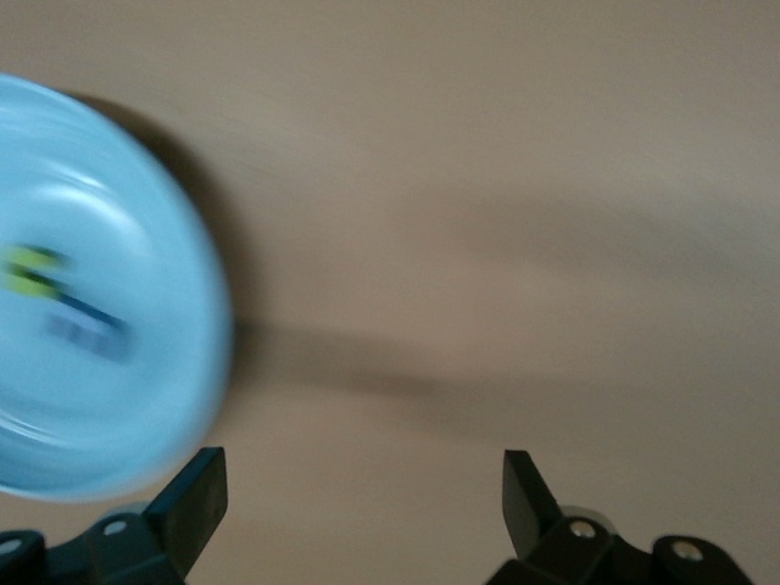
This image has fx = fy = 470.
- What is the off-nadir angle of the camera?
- 14°
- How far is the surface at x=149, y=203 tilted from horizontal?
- 22°
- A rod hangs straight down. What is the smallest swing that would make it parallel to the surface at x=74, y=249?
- 89°
